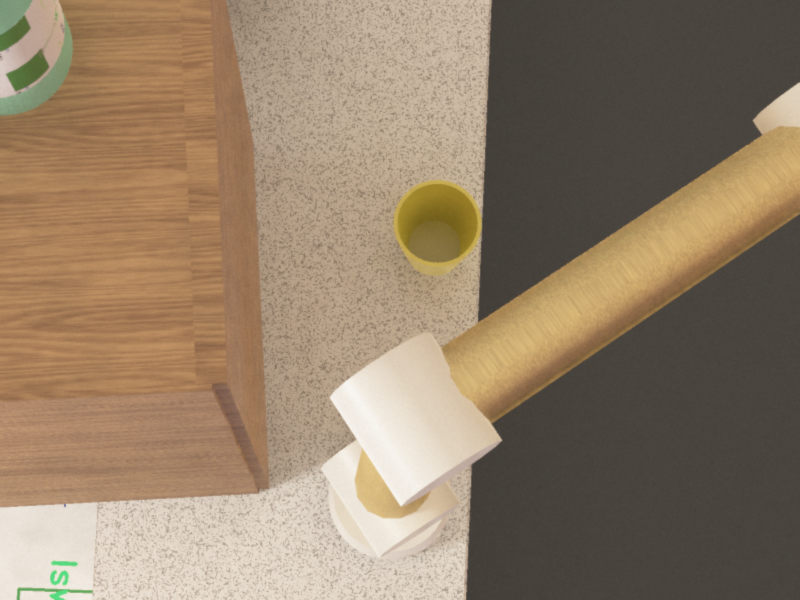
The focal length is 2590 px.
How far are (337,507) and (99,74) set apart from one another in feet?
2.090

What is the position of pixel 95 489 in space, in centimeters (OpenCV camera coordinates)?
(-22.7, 14.1, 193.0)

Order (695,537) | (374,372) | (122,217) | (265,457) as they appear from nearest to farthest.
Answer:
1. (122,217)
2. (374,372)
3. (265,457)
4. (695,537)

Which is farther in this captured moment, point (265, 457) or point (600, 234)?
point (600, 234)

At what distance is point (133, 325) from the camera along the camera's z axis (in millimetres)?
1423

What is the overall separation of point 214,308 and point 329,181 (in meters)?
0.665

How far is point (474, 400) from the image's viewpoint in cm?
156.6

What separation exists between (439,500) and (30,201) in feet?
1.838

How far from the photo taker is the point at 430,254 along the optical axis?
206.7 centimetres

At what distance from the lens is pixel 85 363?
1419 millimetres

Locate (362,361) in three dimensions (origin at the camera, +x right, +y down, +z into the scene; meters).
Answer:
(-0.030, 0.049, 2.056)

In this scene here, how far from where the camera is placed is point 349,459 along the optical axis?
1902 mm

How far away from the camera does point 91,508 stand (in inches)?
80.06

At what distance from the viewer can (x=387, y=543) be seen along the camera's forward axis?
1900mm

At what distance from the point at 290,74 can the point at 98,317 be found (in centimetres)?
70.2

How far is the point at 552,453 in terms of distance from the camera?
2731mm

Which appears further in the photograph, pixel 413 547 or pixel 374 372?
pixel 413 547
